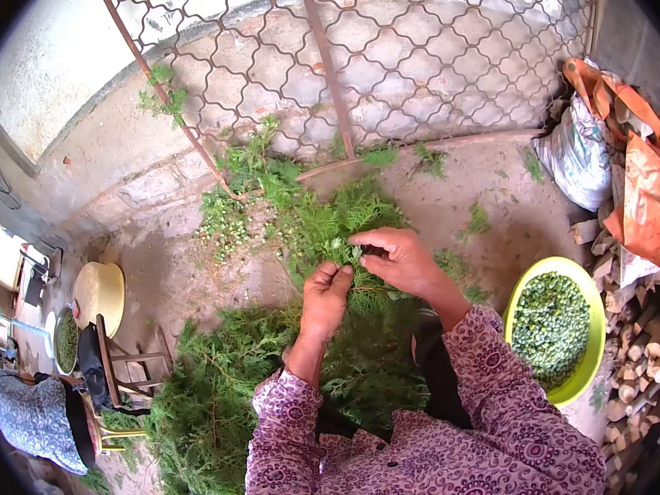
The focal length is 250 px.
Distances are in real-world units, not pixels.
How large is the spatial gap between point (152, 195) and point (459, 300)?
54.17 inches

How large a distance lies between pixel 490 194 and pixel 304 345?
950 millimetres

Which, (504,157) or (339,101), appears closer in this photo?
(339,101)

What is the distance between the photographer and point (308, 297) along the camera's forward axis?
1.053 feet

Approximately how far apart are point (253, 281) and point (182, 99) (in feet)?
2.30

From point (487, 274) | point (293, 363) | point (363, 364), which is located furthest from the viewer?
point (487, 274)

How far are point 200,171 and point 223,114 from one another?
0.30 meters

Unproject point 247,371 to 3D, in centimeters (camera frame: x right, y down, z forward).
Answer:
(-24.0, 35.7, 64.3)

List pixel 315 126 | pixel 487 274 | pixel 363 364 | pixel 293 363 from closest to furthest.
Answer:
pixel 293 363, pixel 363 364, pixel 487 274, pixel 315 126

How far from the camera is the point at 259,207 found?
3.331 ft

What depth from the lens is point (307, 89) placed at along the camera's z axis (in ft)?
2.68

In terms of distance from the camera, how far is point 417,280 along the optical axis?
0.29m

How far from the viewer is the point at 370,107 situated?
85.5cm

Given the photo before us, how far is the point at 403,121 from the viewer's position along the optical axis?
3.002 ft

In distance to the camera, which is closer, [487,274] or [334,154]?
[487,274]

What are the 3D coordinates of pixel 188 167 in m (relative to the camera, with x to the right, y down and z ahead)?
(-0.644, -0.361, 0.980)

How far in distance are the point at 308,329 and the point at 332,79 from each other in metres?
0.73

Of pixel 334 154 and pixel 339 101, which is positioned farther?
pixel 334 154

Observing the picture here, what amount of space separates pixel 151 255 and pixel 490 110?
177.3 cm

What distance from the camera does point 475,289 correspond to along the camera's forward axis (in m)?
0.75

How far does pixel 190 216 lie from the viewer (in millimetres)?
1100

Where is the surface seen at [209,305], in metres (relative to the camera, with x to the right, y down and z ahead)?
(-0.467, 0.225, 0.885)

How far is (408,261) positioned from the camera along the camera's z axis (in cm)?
29.0
